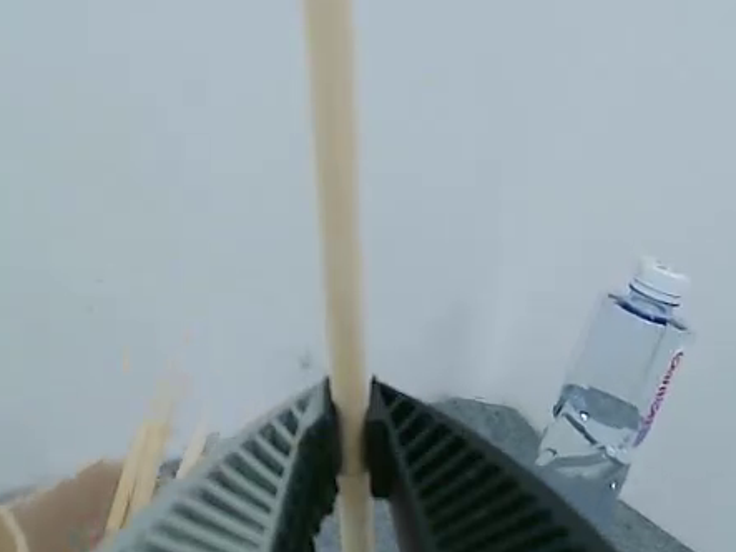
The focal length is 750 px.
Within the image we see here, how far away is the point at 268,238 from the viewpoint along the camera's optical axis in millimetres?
571

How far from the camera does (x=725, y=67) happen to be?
25.66 inches

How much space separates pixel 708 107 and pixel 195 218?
0.459 meters

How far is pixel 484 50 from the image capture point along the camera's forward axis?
0.631m

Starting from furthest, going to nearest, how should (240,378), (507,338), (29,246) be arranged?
(507,338)
(240,378)
(29,246)

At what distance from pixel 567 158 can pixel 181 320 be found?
0.405m

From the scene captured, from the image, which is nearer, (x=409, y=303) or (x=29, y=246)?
(x=29, y=246)

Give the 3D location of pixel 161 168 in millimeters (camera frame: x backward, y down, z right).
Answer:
(-491, -69, -132)

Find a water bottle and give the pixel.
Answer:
[620, 374]

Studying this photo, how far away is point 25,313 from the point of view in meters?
0.476

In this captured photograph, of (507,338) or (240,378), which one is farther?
(507,338)

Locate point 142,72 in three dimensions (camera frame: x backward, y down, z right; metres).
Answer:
(-0.457, -0.122, -0.135)

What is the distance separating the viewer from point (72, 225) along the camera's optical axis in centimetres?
47.0

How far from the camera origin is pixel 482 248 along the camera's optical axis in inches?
29.22

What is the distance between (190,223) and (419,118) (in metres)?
0.210

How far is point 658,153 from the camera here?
0.688 m

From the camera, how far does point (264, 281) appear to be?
1.925 feet

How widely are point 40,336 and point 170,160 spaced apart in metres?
0.137
